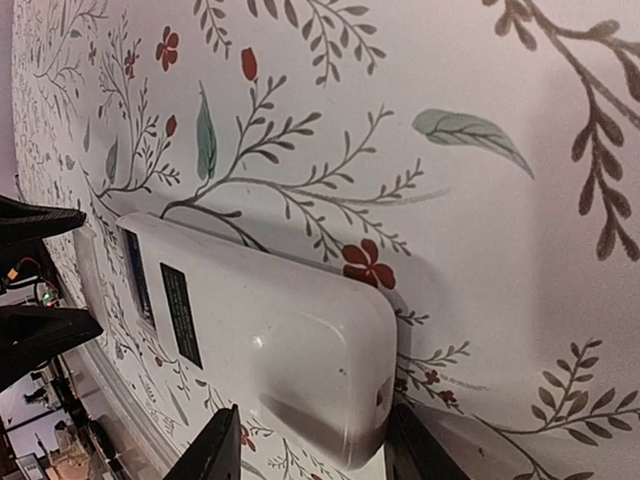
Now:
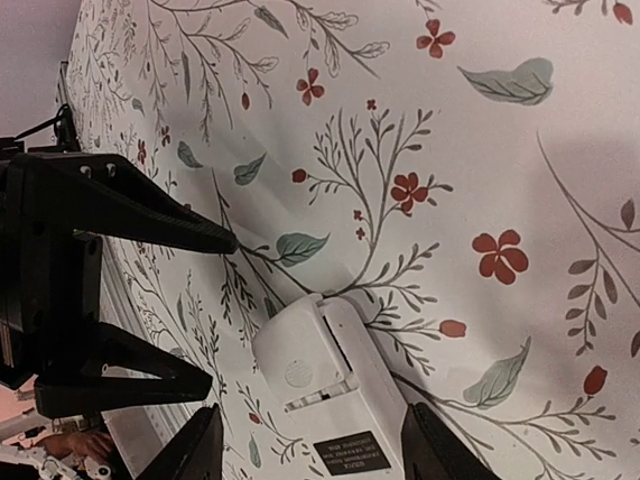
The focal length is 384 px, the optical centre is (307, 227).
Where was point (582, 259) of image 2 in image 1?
[196, 0]
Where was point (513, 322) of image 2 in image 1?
[188, 81]
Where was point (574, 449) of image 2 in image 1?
[284, 144]
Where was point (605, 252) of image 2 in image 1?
out of view
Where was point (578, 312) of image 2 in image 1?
[211, 30]
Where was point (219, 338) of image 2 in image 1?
[119, 297]
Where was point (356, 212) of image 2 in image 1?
[120, 103]
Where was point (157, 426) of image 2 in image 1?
[150, 455]
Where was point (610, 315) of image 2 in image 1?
[226, 10]
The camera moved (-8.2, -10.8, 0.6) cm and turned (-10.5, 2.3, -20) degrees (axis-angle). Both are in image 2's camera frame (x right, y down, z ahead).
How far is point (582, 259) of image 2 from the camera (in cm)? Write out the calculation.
In image 1: (196, 0)
Lens distortion: too large to triangulate
Estimated depth ≈ 8.3 cm
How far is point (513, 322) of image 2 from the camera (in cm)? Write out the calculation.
In image 1: (188, 81)
Lens distortion: too large to triangulate
Estimated depth ≈ 9.9 cm
